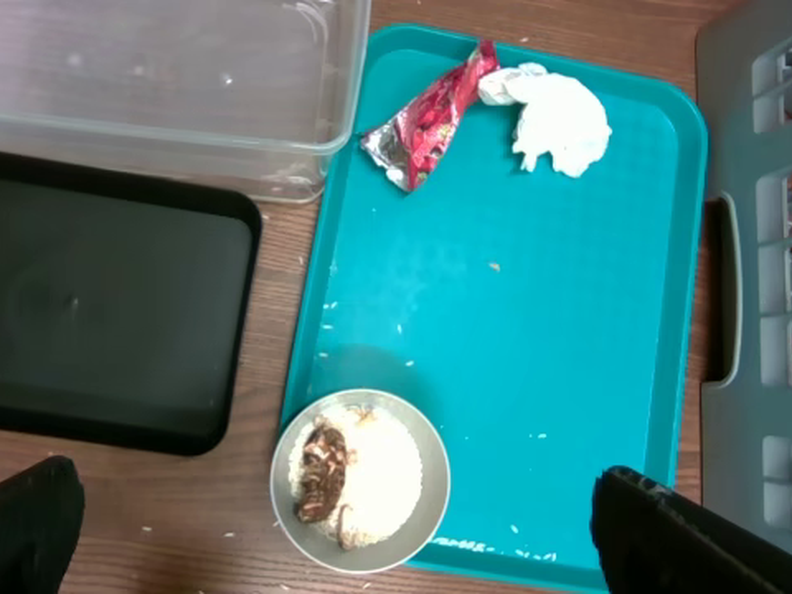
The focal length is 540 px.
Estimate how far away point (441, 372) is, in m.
0.412
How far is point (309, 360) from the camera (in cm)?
40.2
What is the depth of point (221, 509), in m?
0.387
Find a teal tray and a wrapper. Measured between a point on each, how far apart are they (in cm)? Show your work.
Teal tray: pixel (520, 330), depth: about 42.2 cm
Wrapper: pixel (429, 119), depth: about 41.3 cm
Difference across the image: about 17.9 cm
Depth difference = 42.2 - 41.3 = 0.9 cm
Straight-line distance = sqrt(difference across the image^2 + depth difference^2) = sqrt(17.9^2 + 0.9^2) = 17.9 cm
